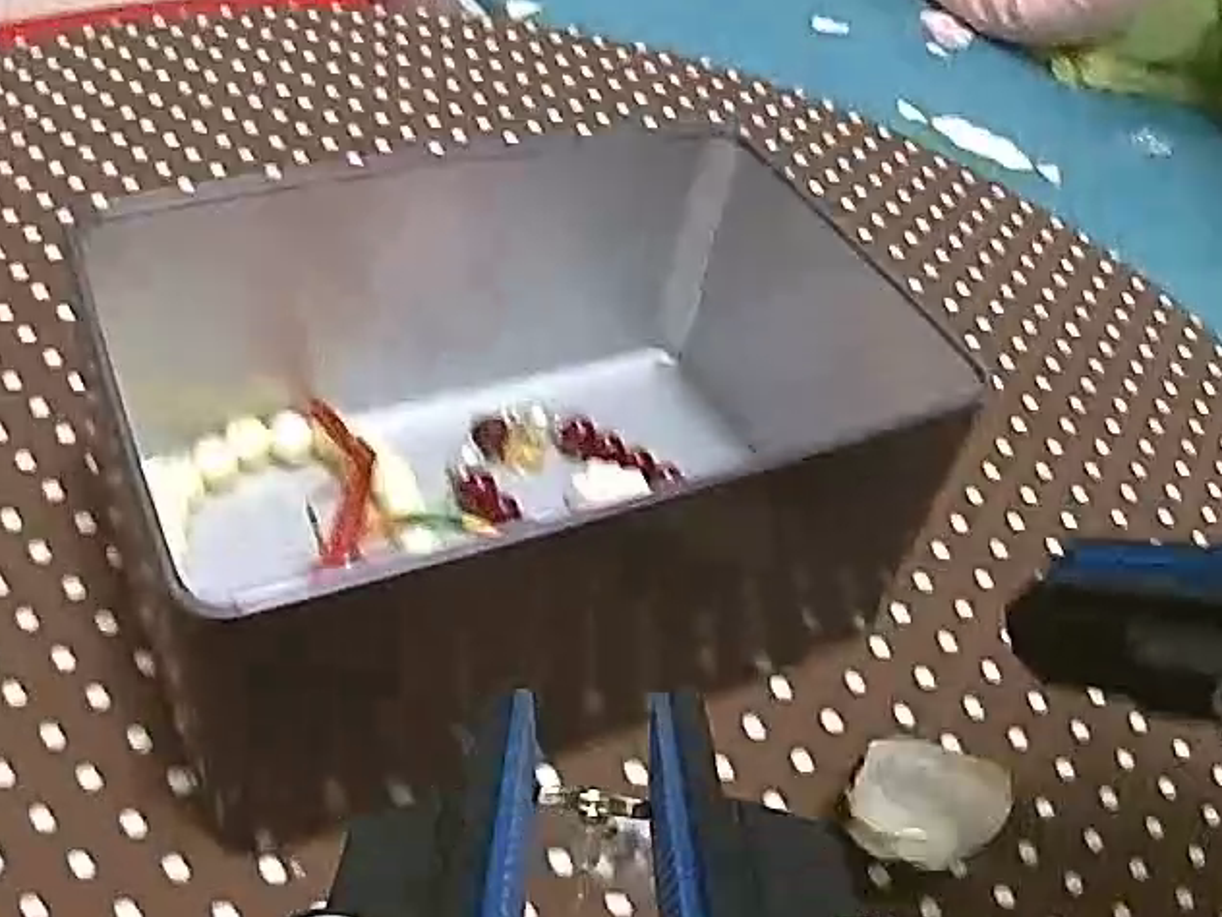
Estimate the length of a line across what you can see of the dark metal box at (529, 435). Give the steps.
Actual size ≈ 11.6 cm
Endpoints: (431, 142), (626, 723)
Size in the image = √((626 − 431)² + (723 − 142)²) = 613 px
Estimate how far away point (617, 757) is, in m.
0.213
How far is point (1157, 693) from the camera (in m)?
0.143
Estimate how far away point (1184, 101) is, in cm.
127.1
